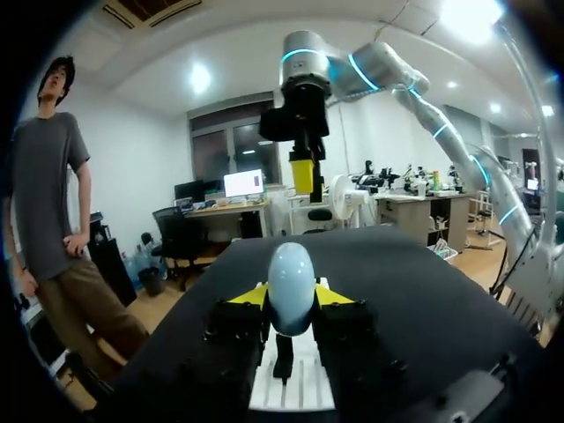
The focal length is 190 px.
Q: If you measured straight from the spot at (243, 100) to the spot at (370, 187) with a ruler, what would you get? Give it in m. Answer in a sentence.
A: The direct distance between the spot at (243, 100) and the spot at (370, 187) works out to 2.43 metres.
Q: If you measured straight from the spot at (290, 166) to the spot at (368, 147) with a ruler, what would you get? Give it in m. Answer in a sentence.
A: The direct distance between the spot at (290, 166) and the spot at (368, 147) works out to 1.27 metres.
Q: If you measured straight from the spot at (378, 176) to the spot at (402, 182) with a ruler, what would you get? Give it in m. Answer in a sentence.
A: The direct distance between the spot at (378, 176) and the spot at (402, 182) works out to 0.87 metres.
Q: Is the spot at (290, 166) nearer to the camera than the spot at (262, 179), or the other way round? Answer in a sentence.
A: Comparing the spot at (262, 179) with the spot at (290, 166), the nearer to the camera is the spot at (262, 179).
